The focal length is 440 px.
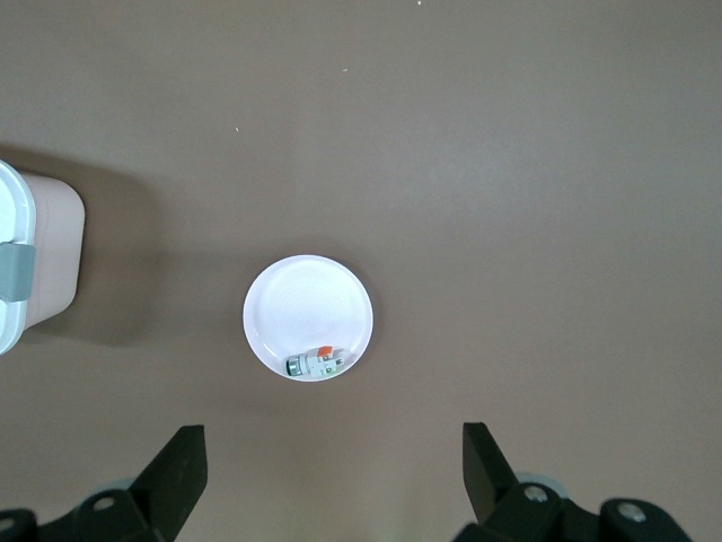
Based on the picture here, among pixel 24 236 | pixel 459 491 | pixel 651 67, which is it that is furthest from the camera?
pixel 459 491

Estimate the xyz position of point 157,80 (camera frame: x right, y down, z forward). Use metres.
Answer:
(-0.282, -0.262, 0.591)

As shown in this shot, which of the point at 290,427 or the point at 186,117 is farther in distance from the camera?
the point at 290,427

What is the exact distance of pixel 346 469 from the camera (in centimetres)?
67.0

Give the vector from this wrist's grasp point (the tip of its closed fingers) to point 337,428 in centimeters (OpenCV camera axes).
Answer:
(-2.8, 17.6, 49.6)

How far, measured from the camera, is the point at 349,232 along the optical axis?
61.6cm

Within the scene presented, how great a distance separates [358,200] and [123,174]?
1.093 ft

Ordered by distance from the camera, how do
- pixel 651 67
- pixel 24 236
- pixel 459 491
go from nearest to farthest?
1. pixel 24 236
2. pixel 651 67
3. pixel 459 491

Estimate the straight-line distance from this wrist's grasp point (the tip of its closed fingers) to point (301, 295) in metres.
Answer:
0.47

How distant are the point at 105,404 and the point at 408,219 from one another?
539mm

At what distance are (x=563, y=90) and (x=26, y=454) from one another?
3.153 feet

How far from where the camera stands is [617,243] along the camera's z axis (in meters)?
0.61

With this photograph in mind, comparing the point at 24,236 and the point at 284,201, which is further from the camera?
the point at 284,201

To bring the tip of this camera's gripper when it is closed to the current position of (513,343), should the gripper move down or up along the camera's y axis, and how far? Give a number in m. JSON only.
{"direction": "down", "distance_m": 0.044}

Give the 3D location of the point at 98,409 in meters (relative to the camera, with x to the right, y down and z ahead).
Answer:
(-0.407, 0.210, 0.665)

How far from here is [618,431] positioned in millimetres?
650

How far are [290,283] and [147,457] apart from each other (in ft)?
1.19

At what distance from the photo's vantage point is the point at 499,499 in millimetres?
111

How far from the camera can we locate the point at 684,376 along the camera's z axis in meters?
0.64

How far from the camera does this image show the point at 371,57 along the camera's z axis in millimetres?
581

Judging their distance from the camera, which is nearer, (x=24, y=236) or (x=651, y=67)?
(x=24, y=236)

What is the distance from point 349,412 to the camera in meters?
0.66

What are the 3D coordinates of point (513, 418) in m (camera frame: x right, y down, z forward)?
(0.225, 0.218, 0.651)

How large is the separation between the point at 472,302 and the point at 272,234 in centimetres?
30.1

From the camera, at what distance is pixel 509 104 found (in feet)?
1.92

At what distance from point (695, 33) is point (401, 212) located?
0.45 meters

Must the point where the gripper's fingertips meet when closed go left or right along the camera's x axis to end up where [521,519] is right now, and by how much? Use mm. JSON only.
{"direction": "right", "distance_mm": 46}
